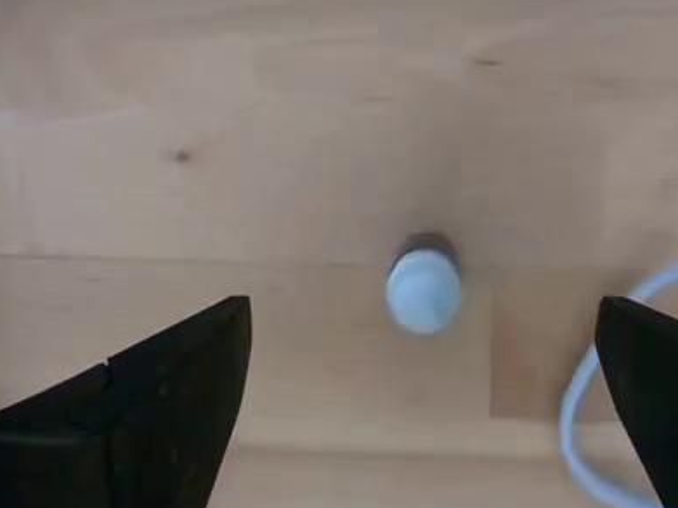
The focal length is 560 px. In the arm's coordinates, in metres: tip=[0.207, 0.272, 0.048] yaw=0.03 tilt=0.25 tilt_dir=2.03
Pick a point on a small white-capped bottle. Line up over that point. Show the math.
Small white-capped bottle: at (420, 288)
Where the gripper would land: (409, 297)
Gap right in the image ~ 0.002 m
Gap up in the image ~ 0.003 m
Image right, in the arm's axes = (cos(yaw), sin(yaw)) = (cos(0.03), sin(0.03)) = (1.000, 0.030)
Image up, in the arm's axes = (-sin(yaw), cos(yaw)) = (-0.030, 1.000)
Move = gap right * image right + gap up * image up = 0.002 * (1.000, 0.030) + 0.003 * (-0.030, 1.000) = (0.002, 0.003) m
Goal = tip + move = (0.207, 0.272) + (0.002, 0.003) = (0.209, 0.275) m
Length of the move = sqrt(0.002**2 + 0.003**2) = 0.004 m
Lined up already (within 0.02 m)? 0.004 < 0.02, so yes
